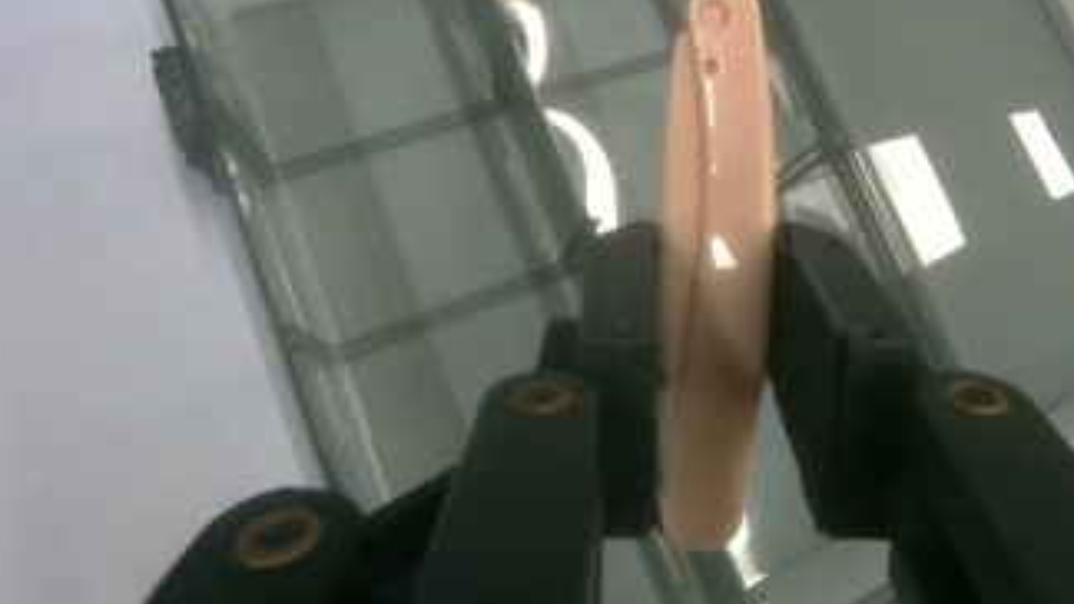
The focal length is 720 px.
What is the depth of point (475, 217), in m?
0.188
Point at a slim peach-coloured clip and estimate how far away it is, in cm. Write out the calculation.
Location: (720, 147)
Opposite edges: (660, 260), (770, 264)
Span in pixels = sqrt((770 - 660)**2 + (264 - 260)**2) = 110 px
Actual span ~ 1.3 cm
Depth = focal length * actual span / span in pixels = 720 * 1.3 / 110 = 8.5 cm
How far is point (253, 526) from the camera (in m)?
0.057
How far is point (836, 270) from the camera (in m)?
0.084
